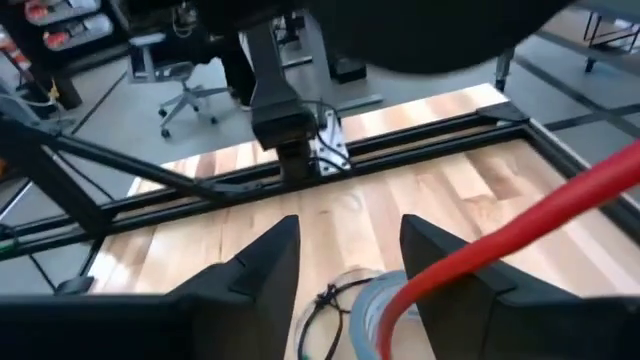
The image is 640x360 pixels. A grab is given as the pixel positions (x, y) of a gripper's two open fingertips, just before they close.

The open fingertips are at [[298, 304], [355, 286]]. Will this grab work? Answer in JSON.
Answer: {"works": true}

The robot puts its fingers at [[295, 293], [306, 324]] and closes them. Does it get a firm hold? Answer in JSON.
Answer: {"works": false, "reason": "misses"}

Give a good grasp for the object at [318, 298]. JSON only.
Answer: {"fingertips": [[323, 282], [333, 308]]}

